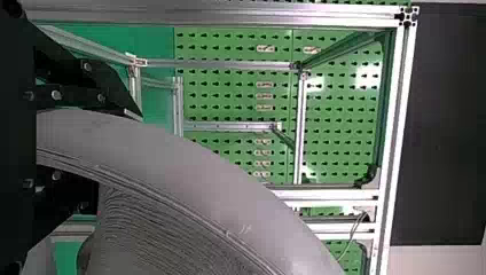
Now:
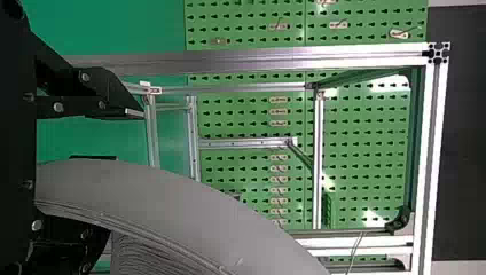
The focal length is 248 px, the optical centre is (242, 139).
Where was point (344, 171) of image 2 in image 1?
[325, 157]
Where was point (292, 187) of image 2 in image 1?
[275, 171]
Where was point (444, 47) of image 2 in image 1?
[413, 11]
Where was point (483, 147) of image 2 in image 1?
[452, 139]
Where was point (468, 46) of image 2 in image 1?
[445, 43]
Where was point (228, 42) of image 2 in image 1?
hidden
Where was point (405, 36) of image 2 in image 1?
hidden
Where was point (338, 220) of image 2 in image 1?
hidden
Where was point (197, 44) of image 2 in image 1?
hidden
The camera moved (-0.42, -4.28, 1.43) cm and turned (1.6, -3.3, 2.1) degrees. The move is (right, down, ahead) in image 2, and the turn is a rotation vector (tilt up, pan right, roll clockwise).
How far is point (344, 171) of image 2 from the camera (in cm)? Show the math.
Same point in image 1: (325, 157)
Lens distortion: small
Without the rotation = (325, 157) rotated by (-1.6, 3.3, -2.1) degrees = (342, 161)
Shift in y = 161 - 171 = -10 px
Pixels from centre = 161 - 139 = 22 px
Depth = (focal length · move down - pixels from centre · move ahead) / shift = (248 · (-4.28) - 22 · 1.43) / (-10) = (-1061.44 - 31.46) / (-10) = -1092.9 / (-10) = 109.3 cm
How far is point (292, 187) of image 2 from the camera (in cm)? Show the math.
Same point in image 1: (275, 171)
Lens distortion: small
Without the rotation = (275, 171) rotated by (-1.6, 3.3, -2.1) degrees = (291, 177)
Shift in y = 177 - 187 = -10 px
Pixels from centre = 177 - 139 = 38 px
Depth = (focal length · move down - pixels from centre · move ahead) / shift = (248 · (-4.28) - 38 · 1.43) / (-10) = (-1061.44 - 54.34) / (-10) = -1115.78 / (-10) = 111.6 cm
